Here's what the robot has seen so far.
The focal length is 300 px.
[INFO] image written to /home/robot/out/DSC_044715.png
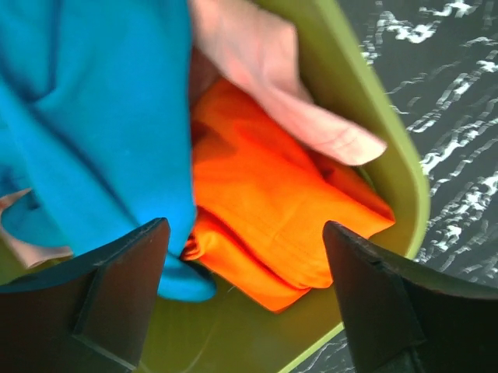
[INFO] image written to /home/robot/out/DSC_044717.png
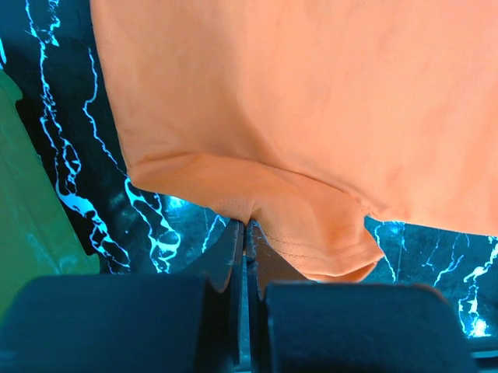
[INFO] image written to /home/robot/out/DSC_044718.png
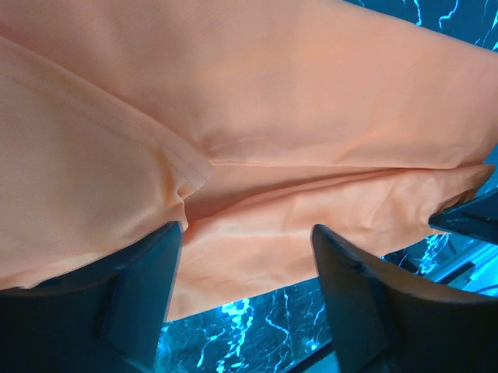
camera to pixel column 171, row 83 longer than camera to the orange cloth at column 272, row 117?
no
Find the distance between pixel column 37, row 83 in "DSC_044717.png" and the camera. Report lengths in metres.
about 0.21 meters
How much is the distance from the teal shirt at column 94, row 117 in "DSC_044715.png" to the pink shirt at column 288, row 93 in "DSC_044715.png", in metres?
about 0.10 meters
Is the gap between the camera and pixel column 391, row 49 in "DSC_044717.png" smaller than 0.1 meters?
no
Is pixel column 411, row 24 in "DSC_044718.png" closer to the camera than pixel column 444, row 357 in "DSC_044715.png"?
no
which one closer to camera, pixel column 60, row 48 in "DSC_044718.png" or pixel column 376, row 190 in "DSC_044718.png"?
pixel column 60, row 48 in "DSC_044718.png"
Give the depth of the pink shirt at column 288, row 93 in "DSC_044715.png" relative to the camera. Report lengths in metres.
about 0.16 meters
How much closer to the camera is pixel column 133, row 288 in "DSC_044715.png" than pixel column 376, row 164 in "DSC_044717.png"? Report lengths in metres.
0.13 meters
